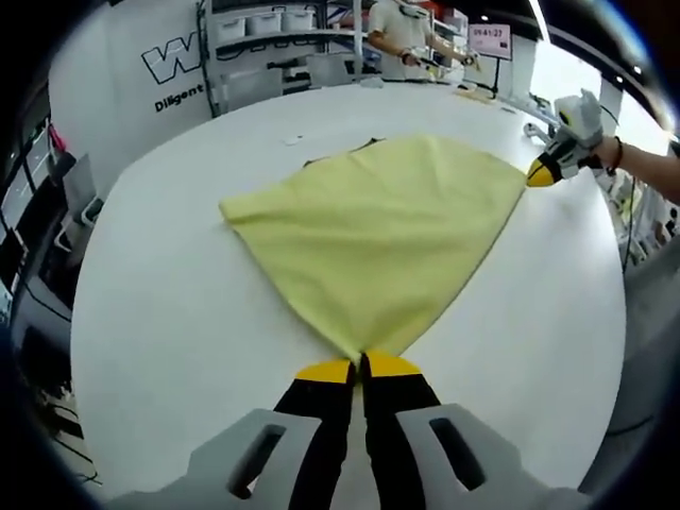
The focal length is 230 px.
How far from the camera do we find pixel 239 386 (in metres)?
0.112

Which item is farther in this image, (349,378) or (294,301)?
(294,301)

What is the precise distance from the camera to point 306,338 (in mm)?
134

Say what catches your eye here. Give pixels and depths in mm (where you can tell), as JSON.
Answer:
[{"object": "person", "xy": [404, 37]}, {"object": "logo", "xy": [175, 64]}, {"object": "template", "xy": [370, 148], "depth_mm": 292}, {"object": "white table", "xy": [170, 319], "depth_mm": 140}, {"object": "pale yellow garment", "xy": [383, 228], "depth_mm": 183}]

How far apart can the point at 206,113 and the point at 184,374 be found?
2.569m

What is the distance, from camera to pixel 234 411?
3.97 inches

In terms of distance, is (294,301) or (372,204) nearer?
(294,301)

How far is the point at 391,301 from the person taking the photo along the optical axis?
5.53 inches

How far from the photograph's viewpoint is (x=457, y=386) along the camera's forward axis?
0.108m

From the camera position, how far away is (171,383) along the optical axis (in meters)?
0.106

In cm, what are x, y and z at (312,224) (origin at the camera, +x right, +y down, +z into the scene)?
(-2.7, -2.6, 18.9)

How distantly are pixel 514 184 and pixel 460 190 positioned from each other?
0.388 ft

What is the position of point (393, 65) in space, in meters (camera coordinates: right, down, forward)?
(0.310, -1.214, 1.041)

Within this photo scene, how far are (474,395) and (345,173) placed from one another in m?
0.247

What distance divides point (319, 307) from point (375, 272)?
0.151 ft

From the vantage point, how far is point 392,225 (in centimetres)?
18.5

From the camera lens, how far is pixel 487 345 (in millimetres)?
122

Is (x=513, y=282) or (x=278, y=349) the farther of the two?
(x=513, y=282)
